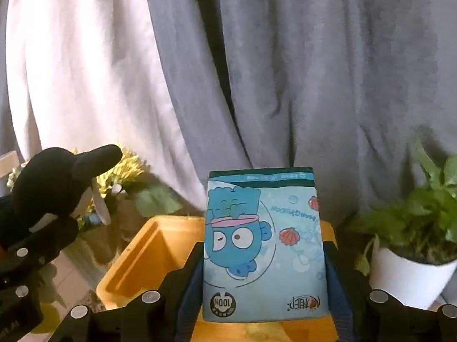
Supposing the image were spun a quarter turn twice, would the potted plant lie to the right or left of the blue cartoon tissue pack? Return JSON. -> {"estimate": "left"}
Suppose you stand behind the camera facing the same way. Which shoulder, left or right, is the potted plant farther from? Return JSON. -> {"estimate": "left"}
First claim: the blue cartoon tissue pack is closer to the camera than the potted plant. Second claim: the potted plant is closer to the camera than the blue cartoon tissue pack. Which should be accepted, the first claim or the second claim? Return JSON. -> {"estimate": "the first claim"}
